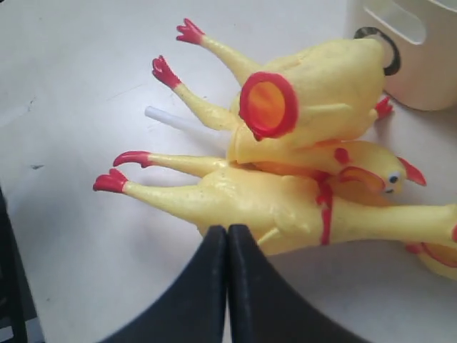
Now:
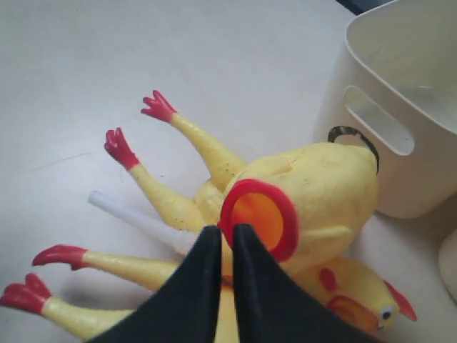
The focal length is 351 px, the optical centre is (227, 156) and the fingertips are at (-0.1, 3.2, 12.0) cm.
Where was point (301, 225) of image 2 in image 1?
[300, 102]
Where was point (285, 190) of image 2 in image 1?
[285, 75]
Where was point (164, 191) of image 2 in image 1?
[204, 104]
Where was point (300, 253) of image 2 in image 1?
[301, 126]
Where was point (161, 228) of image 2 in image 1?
[203, 130]
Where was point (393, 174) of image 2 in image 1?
[413, 66]
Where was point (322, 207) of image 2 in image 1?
[320, 87]
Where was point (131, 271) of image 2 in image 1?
[185, 165]
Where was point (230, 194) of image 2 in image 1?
[244, 87]
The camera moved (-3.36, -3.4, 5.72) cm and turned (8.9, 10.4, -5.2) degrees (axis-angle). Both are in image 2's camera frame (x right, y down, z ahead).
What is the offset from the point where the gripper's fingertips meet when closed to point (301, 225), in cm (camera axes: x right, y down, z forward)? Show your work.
Same point in image 1: (300, 102)
Lens distortion: small
With the camera's turn undone = (300, 102) rotated by (-8.9, -10.4, 5.2) degrees = (237, 161)
Parallax in x = 237 − 301 = -64 px
Pixels from centre = 237 − 227 = 10 px
Depth = (focal length × move right − pixels from centre × move ahead) / parallax = (351 × (-3.36) − 10 × 5.72) / (-64) = (-1179.36 − 57.2) / (-64) = -1236.56 / (-64) = 19.3 cm
Right of the camera = (x − centre x) × depth / focal length = (301 − 227) × 19.3 / 351 = 4.1 cm
Down from the camera = (y − centre y) × depth / focal length = (225 − 156) × 19.3 / 351 = 3.8 cm
From the fingertips = (right, down, depth) − fingertips = (4.1, 3.8, 19.3) − (-0.1, 3.2, 12.0) = (4.2, 0.6, 7.3) cm
Would closing now pinch that exact spot? no
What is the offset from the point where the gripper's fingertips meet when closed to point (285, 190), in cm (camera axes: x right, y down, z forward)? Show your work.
Same point in image 1: (285, 75)
Lens distortion: small
With the camera's turn undone = (285, 75) rotated by (-8.9, -10.4, 5.2) degrees = (225, 134)
Parallax in x = 225 − 285 = -60 px
Pixels from centre = 225 − 227 = -2 px
Depth = (focal length × move right − pixels from centre × move ahead) / parallax = (351 × (-3.36) − (-2) × 5.72) / (-60) = (-1179.36 − (-11.44)) / (-60) = -1167.92 / (-60) = 19.5 cm
Right of the camera = (x − centre x) × depth / focal length = (285 − 227) × 19.5 / 351 = 3.2 cm
Down from the camera = (y − centre y) × depth / focal length = (190 − 156) × 19.5 / 351 = 1.9 cm
From the fingertips = (right, down, depth) − fingertips = (3.2, 1.9, 19.5) − (-0.1, 3.2, 12.0) = (3.3, -1.3, 7.5) cm
Would closing now pinch that exact spot? no
